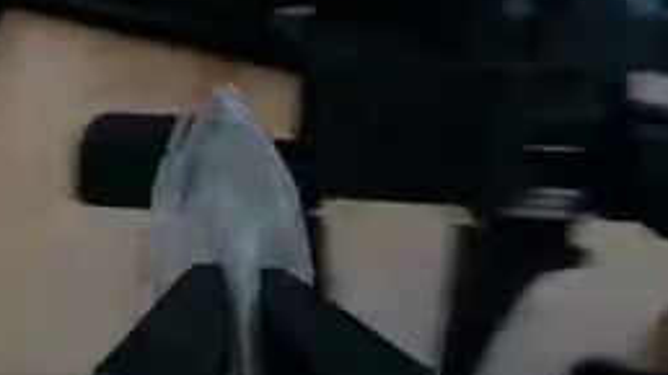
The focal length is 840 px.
In camera coordinates, the spot at pixel (622, 324) has a depth of 0.642 m.
Seen from the camera, the spot at pixel (410, 107) lies at a depth of 0.203 m.
Looking at the spot at pixel (589, 210) and the spot at pixel (164, 91), what sits nearer the lens is the spot at pixel (589, 210).
Of the spot at pixel (420, 37) and the spot at pixel (405, 345), the one with the larger depth is the spot at pixel (405, 345).
The spot at pixel (480, 316) appears at a camera distance of 0.259 m.
From the spot at pixel (164, 91) to the spot at pixel (420, 37) it is 0.479 m.
